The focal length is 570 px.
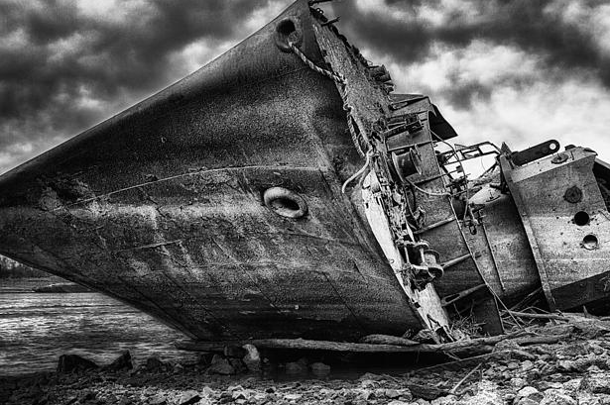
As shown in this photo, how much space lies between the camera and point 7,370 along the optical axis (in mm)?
9460

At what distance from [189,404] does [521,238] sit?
5721 mm

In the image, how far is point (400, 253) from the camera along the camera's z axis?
21.9 feet

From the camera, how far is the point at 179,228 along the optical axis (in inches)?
272

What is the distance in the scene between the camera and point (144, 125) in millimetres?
6721

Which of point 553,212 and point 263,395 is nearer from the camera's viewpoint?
point 263,395

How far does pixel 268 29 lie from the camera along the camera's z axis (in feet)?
20.6

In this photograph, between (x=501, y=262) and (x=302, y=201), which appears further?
(x=501, y=262)

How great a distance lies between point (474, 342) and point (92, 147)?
5.01 m

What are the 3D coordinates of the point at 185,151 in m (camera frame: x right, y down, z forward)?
(-1.35, -0.58, 6.65)

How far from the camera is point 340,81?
6.09 metres

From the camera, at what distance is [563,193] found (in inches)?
336

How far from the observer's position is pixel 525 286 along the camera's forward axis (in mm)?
8719

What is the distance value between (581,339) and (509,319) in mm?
1724

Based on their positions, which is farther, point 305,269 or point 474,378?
point 305,269

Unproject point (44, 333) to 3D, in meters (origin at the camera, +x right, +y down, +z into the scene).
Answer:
(-7.17, 3.63, 16.13)

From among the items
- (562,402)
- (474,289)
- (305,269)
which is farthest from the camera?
(474,289)

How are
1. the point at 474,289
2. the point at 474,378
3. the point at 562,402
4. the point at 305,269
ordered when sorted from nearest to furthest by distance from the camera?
the point at 562,402, the point at 474,378, the point at 305,269, the point at 474,289

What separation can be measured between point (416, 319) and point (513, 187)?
10.9ft

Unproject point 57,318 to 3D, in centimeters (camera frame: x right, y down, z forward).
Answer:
(-958, 453, 2268)

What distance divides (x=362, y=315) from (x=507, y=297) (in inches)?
129

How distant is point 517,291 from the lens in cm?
873

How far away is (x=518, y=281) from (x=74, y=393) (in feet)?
21.1
